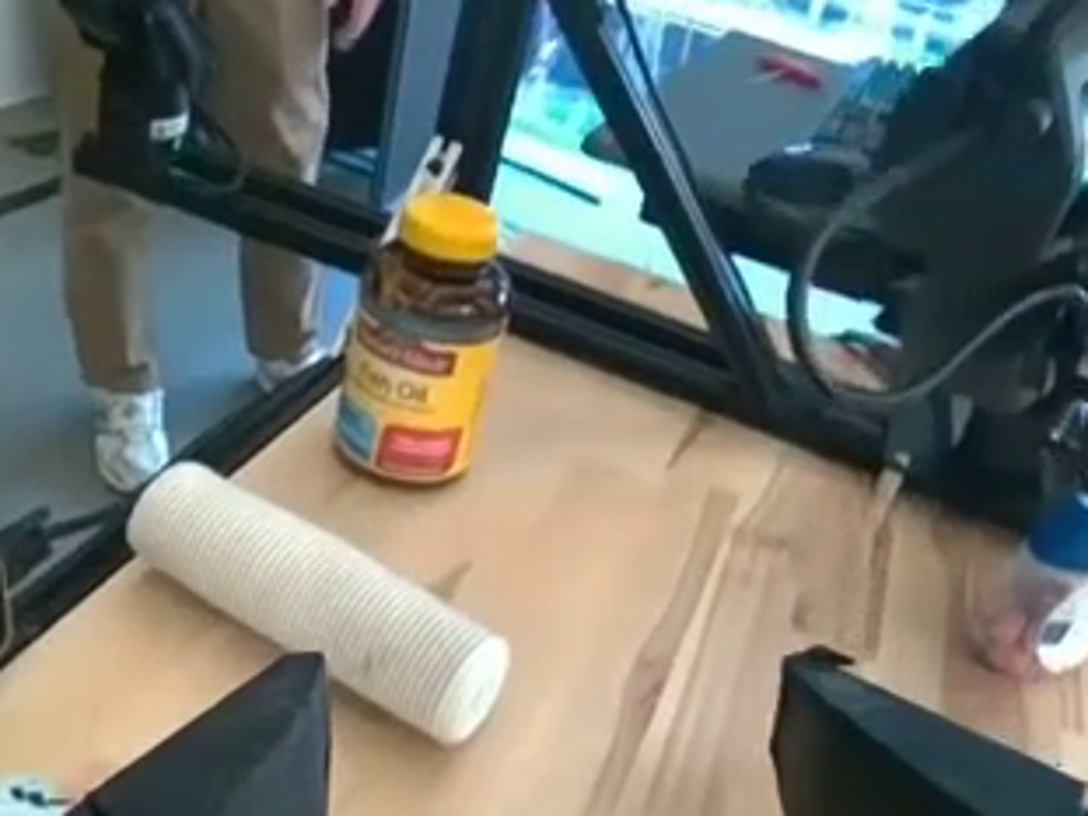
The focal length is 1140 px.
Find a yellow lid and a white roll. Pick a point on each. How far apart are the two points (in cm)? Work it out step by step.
Yellow lid: pixel (453, 232), depth ~ 51.5 cm
White roll: pixel (257, 565), depth ~ 44.5 cm
Gap across the image ~ 16.6 cm
Depth gap = 51.5 - 44.5 = 7.0 cm
Distance = sqrt(gap across the image**2 + depth gap**2) = sqrt(16.6**2 + 7.0**2) = 18.0 cm
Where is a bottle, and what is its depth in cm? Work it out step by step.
Position in the image: (428, 323)
Edges: (391, 477), (460, 198)
Size in pixels = sqrt((460 - 391)**2 + (477 - 198)**2) = 287 px
Actual size ~ 13.7 cm
Depth = focal length * actual size / size in pixels = 1140 * 13.7 / 287 = 54.4 cm
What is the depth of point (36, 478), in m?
1.842
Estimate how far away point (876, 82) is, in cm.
118.3
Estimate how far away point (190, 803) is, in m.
0.074
